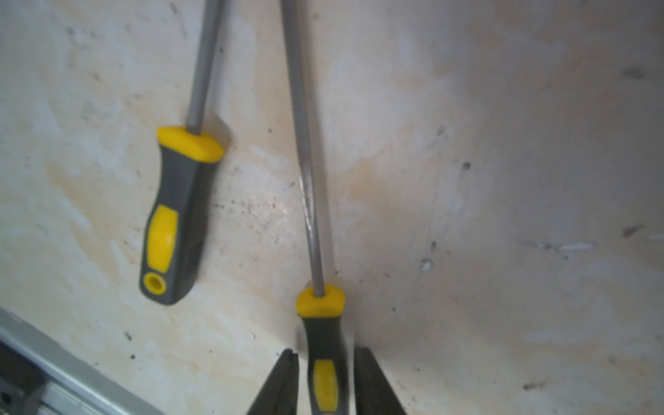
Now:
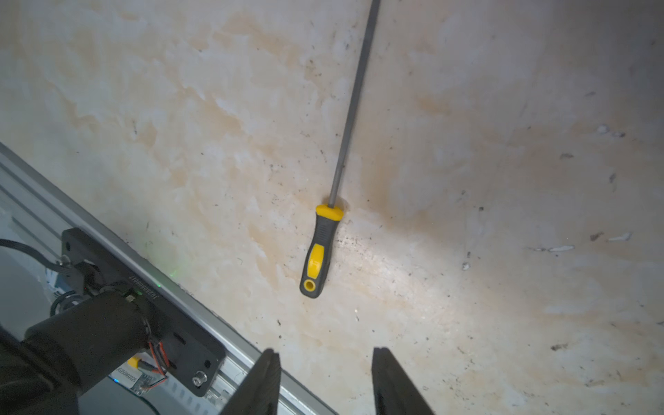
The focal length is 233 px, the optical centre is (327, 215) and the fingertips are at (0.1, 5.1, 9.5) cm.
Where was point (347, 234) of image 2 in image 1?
[232, 195]
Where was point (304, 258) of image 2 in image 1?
[143, 233]
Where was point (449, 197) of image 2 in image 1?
[415, 139]
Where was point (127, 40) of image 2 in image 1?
out of view
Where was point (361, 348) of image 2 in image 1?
[259, 377]
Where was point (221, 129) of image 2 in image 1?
out of view
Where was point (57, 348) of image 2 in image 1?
out of view
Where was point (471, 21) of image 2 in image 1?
out of view
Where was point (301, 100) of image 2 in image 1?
out of view
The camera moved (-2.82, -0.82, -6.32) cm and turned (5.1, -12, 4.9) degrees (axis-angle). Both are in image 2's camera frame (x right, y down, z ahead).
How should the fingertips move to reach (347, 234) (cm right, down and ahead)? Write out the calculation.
In image 1: (232, 195)
Lens distortion: small
Without the rotation = (232, 195) rotated by (-5.1, 12, -4.9) degrees = (285, 222)
Disparity in x = 285 − 347 = -62 px
Pixels from centre = 285 − 327 = -42 px
Depth = (focal length × move right − pixels from centre × move ahead) ÷ disparity = (233 × (-2.82) − (-42) × (-6.32)) ÷ (-62) = (-657.06 − 265.44) ÷ (-62) = -922.5 ÷ (-62) = 14.9 cm
Right of the camera = (x − centre x) × depth ÷ focal length = (347 − 327) × 14.9 ÷ 233 = 1.3 cm
Down from the camera = (y − centre y) × depth ÷ focal length = (234 − 215) × 14.9 ÷ 233 = 1.2 cm
From the fingertips = (right, down, depth) − fingertips = (1.3, 1.2, 14.9) − (0.1, 5.1, 9.5) = (1.2, -3.9, 5.4) cm
Is that point where the fingertips would close? no
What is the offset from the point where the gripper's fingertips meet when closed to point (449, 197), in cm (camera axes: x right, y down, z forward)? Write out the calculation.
In image 1: (415, 139)
Lens distortion: small
Without the rotation = (415, 139) rotated by (-5.1, 12, -4.9) degrees = (466, 145)
Disparity in y = 145 − 197 = -52 px
Pixels from centre = 145 − 215 = -70 px
Depth = (focal length × move down − pixels from centre × move ahead) ÷ disparity = (233 × (-0.82) − (-70) × (-6.32)) ÷ (-52) = (-191.06 − 442.4) ÷ (-52) = -633.46 ÷ (-52) = 12.2 cm
Right of the camera = (x − centre x) × depth ÷ focal length = (449 − 327) × 12.2 ÷ 233 = 6.4 cm
Down from the camera = (y − centre y) × depth ÷ focal length = (197 − 215) × 12.2 ÷ 233 = -0.9 cm
From the fingertips = (right, down, depth) − fingertips = (6.4, -0.9, 12.2) − (0.1, 5.1, 9.5) = (6.3, -6.0, 2.7) cm
Is that point where the fingertips would close? no
